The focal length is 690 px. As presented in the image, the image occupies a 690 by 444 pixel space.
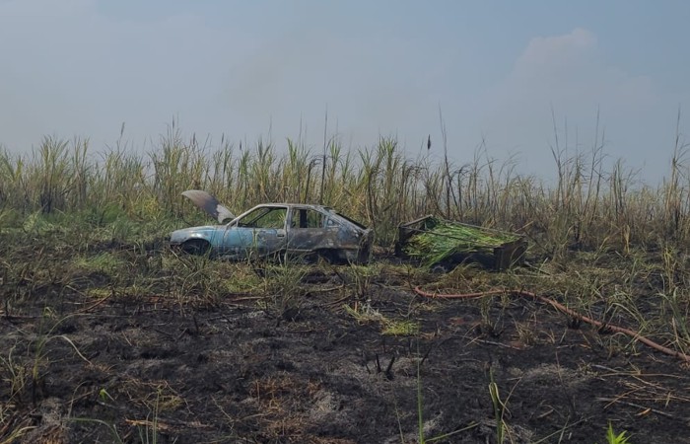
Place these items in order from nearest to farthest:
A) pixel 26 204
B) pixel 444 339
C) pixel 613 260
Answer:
pixel 444 339, pixel 613 260, pixel 26 204

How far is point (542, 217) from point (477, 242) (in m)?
5.05

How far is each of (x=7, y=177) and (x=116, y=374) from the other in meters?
11.3

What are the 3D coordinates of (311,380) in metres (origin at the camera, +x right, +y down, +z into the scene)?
(-0.22, 1.06, 4.66)

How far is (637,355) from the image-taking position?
5316 millimetres

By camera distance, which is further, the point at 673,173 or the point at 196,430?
the point at 673,173

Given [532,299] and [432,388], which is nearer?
[432,388]

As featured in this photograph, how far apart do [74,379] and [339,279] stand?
435 centimetres

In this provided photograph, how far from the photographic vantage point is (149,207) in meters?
13.9

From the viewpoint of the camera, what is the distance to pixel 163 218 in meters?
13.2

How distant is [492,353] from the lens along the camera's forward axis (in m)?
5.35

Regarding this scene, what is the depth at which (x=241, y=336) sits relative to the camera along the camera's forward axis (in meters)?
5.62

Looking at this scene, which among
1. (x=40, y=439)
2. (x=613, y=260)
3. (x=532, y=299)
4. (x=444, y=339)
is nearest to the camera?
(x=40, y=439)

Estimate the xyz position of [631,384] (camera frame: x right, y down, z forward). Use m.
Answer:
(1.92, 1.08, 4.64)

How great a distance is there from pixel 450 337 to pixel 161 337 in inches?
92.7

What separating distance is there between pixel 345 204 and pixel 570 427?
934 centimetres

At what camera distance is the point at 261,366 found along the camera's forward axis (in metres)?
4.86

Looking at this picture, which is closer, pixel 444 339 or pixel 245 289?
pixel 444 339

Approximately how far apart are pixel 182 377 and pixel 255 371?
1.60 ft

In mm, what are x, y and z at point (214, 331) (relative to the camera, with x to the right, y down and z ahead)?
(-1088, 907, 5781)

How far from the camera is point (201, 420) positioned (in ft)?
13.1

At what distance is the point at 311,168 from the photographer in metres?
13.3

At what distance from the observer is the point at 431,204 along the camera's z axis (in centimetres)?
1356
